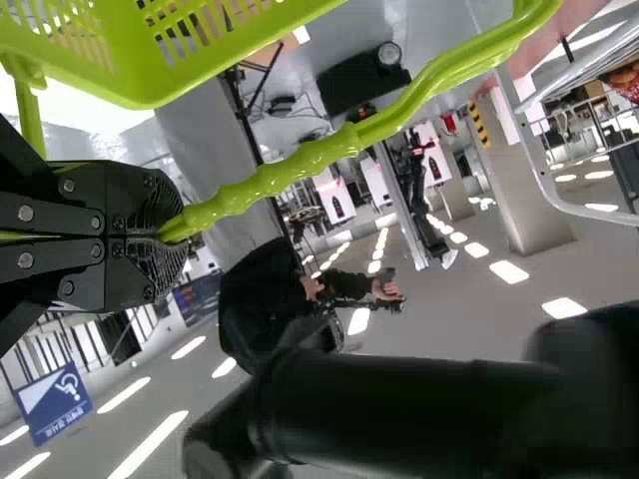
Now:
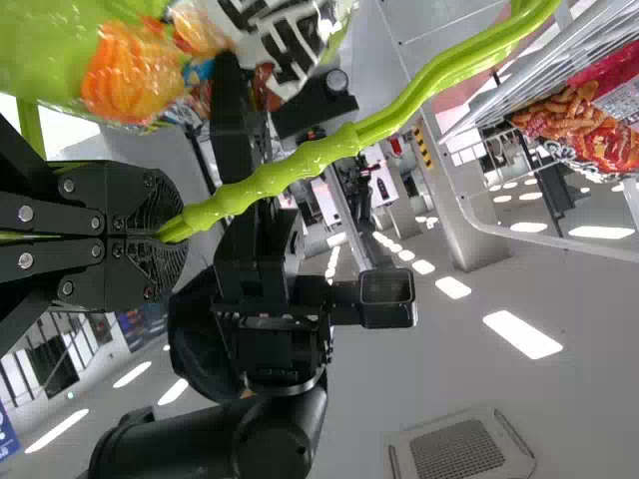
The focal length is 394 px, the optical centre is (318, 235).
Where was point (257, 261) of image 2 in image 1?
moved
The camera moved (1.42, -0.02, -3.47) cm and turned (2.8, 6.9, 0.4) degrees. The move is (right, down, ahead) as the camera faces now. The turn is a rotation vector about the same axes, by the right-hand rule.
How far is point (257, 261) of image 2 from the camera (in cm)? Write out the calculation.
Same point in image 1: it moved, so can't triangulate
Depth by eye ~ 27.3 cm
